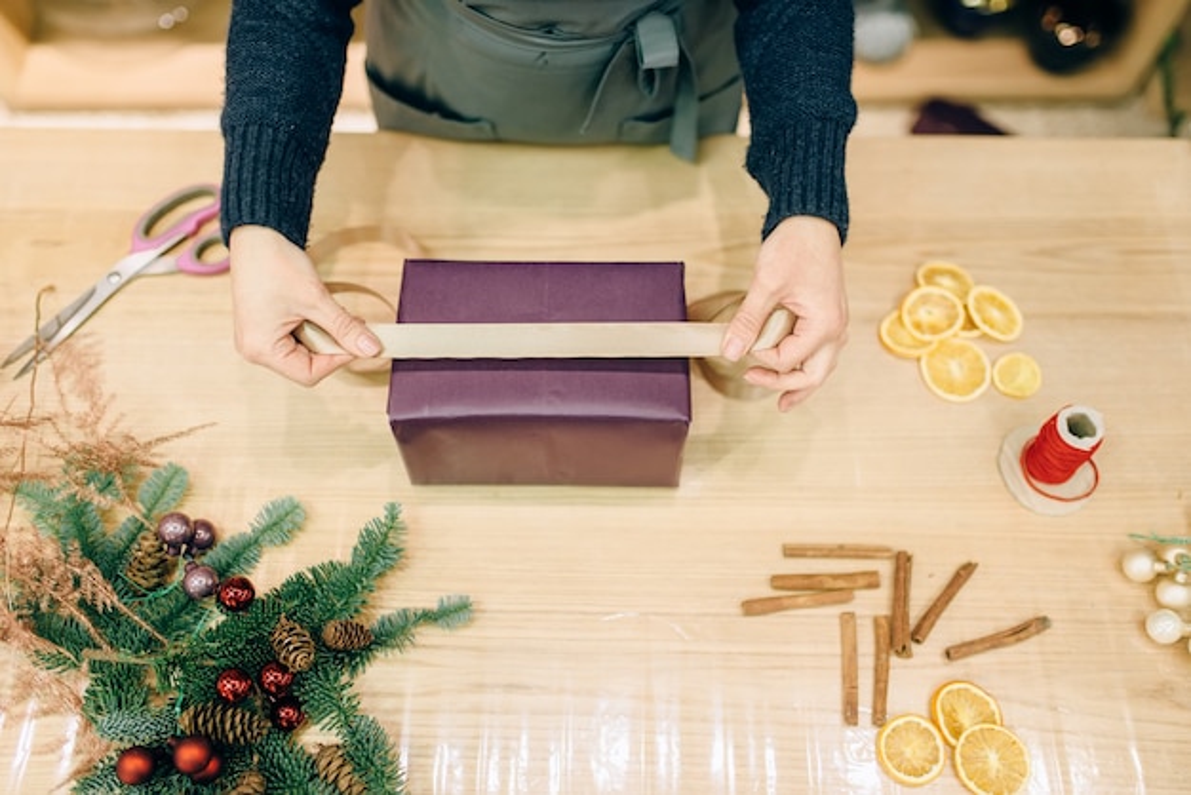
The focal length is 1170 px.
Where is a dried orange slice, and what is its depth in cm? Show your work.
Location: (956, 369)
Endpoints: (921, 358), (988, 381)
Apparent span = sqrt((988 - 921)**2 + (381 - 358)**2) = 71 px
Real span ~ 5.4 cm
Distance = focal length * real span / apparent span = 1170 * 5.4 / 71 = 89.0 cm
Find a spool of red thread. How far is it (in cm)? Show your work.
Location: (1054, 461)
Endpoints: (1020, 501), (1096, 411)
Apparent span = sqrt((1096 - 1020)**2 + (501 - 411)**2) = 118 px
Real span ~ 8.5 cm
Distance = focal length * real span / apparent span = 1170 * 8.5 / 118 = 84.3 cm
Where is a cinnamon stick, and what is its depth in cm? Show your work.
Location: (999, 638)
Endpoints: (946, 655), (1049, 622)
Apparent span = sqrt((1049 - 946)**2 + (655 - 622)**2) = 108 px
Real span ~ 7.6 cm
Distance = focal length * real span / apparent span = 1170 * 7.6 / 108 = 82.3 cm
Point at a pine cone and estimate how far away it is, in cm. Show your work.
Location: (223, 723)
Endpoints: (179, 717), (267, 731)
Apparent span = sqrt((267 - 179)**2 + (731 - 717)**2) = 89 px
Real span ~ 5.6 cm
Distance = focal length * real span / apparent span = 1170 * 5.6 / 89 = 73.6 cm
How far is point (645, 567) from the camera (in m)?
0.84
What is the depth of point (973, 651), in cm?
81.5
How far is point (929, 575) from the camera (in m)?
0.84
